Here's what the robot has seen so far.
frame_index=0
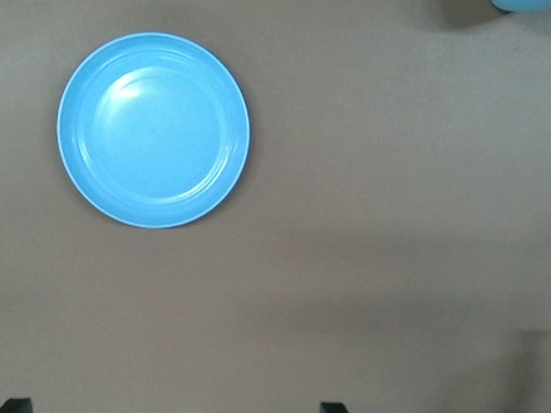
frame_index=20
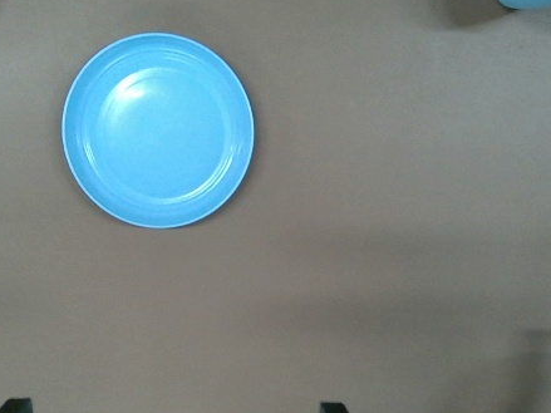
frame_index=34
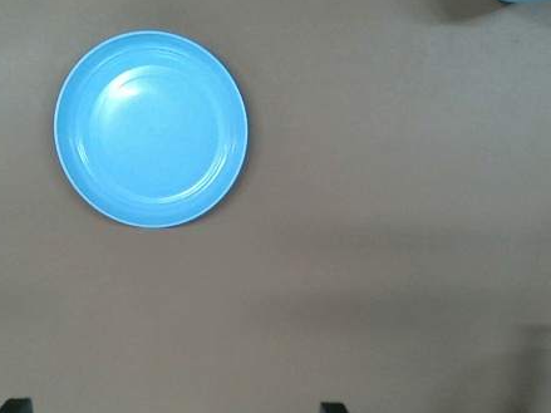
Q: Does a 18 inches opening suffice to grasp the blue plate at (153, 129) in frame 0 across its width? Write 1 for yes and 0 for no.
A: 1
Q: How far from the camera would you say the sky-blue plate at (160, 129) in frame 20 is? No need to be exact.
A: Close to 21 inches.
